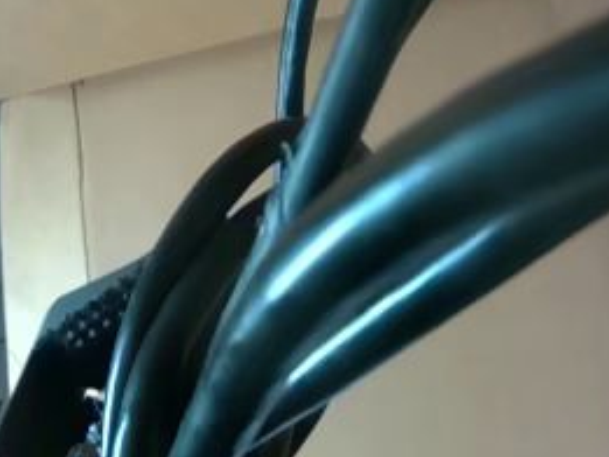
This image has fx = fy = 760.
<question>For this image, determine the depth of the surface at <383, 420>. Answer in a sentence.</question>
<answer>The surface at <383, 420> has a depth from the camera of 94.8 cm.</answer>
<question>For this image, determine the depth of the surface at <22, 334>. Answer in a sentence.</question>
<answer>The distance between the camera and the surface at <22, 334> comes out to 104.5 cm.</answer>
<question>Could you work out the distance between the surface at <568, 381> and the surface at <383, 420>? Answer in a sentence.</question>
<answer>As the crow flies, the surface at <568, 381> to the surface at <383, 420> is 21.1 cm.</answer>
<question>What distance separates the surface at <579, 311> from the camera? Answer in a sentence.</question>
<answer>From the viewpoint of this photo, the surface at <579, 311> is 93.4 cm away.</answer>
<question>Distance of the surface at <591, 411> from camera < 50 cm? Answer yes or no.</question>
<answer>No.</answer>
